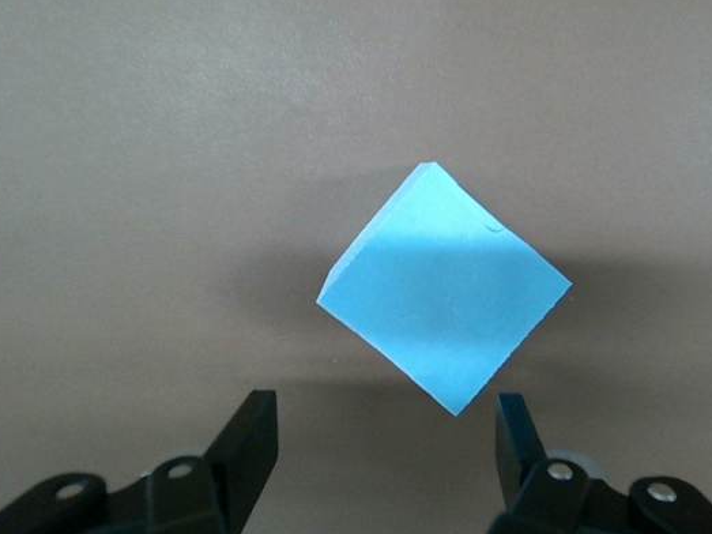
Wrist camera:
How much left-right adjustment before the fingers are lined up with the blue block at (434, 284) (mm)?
Right 15 millimetres.
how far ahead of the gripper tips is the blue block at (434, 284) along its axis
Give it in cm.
1.1 centimetres.
